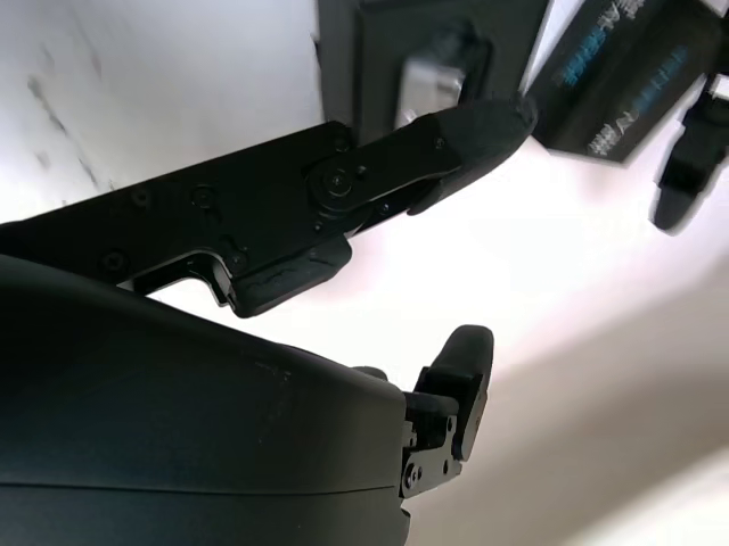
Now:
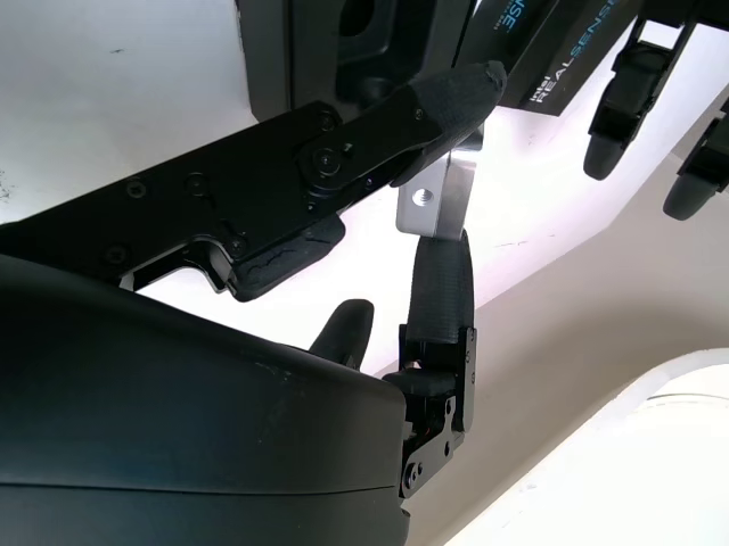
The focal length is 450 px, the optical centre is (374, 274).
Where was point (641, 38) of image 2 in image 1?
[716, 94]
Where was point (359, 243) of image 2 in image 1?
[415, 275]
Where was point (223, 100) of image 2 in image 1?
hidden
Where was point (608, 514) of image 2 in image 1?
out of view
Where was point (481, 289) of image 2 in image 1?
[543, 338]
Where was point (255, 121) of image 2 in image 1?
hidden
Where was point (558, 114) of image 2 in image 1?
[622, 164]
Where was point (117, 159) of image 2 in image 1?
hidden
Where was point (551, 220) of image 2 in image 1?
[623, 273]
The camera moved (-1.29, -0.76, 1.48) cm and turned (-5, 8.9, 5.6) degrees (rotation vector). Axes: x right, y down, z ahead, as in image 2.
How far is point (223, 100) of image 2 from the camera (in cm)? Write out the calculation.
In image 1: hidden, so can't triangulate
Estimated depth ≈ 19.1 cm
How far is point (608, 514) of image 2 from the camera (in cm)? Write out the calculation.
In image 1: out of view, so can't triangulate
Estimated depth ≈ 70.0 cm
